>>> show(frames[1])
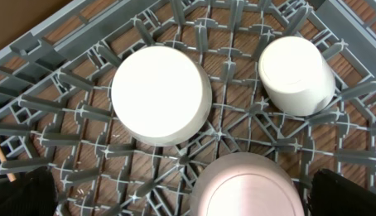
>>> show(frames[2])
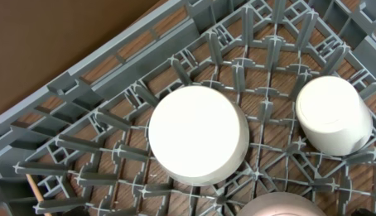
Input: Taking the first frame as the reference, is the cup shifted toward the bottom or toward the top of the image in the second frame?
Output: toward the bottom
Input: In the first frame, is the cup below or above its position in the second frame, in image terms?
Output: above
